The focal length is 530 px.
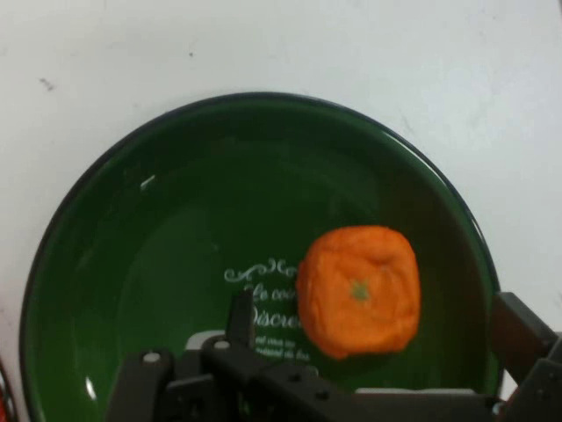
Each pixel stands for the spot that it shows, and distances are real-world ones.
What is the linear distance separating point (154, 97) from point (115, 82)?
0.025 meters

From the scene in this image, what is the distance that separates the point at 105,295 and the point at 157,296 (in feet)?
0.085

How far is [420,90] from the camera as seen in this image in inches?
11.45

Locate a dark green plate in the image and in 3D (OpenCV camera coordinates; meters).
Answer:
(133, 263), at (-0.078, 0.028, 0.281)

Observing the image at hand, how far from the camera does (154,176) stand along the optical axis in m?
0.278

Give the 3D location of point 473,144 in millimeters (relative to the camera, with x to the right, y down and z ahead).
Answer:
(102, -35, 284)

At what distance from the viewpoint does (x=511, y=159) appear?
282 mm

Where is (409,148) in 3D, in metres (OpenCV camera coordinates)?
(0.062, -0.030, 0.258)

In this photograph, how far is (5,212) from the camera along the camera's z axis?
0.294m

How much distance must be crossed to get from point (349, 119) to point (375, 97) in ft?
0.131

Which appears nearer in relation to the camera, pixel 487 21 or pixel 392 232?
pixel 392 232

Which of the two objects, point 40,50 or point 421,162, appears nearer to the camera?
point 421,162

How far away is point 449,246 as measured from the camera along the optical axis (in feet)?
0.845

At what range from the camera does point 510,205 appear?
27.8 centimetres

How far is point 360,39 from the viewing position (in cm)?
29.8

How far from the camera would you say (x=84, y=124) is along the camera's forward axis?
0.300m

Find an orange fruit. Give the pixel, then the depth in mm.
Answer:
(358, 290), 237 mm

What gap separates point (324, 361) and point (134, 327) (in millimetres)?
100
